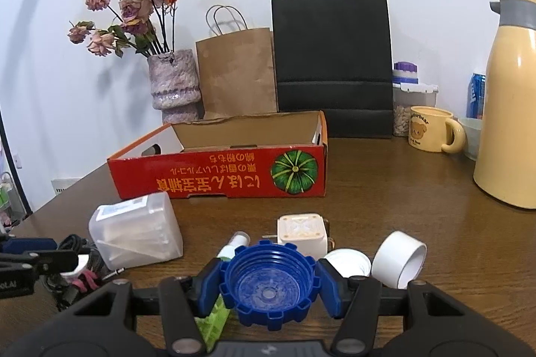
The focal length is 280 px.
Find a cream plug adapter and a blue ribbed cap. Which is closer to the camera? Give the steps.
Cream plug adapter: at (301, 235), depth ≈ 23.6 cm
Blue ribbed cap: at (268, 288), depth ≈ 13.1 cm
Depths: 13.1 < 23.6
Closer to the camera: blue ribbed cap
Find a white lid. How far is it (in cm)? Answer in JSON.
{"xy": [346, 262], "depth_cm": 22.2}
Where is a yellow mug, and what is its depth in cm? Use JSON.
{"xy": [432, 134], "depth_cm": 46.6}
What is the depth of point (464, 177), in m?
0.374
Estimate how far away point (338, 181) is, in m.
0.398
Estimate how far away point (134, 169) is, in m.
0.376
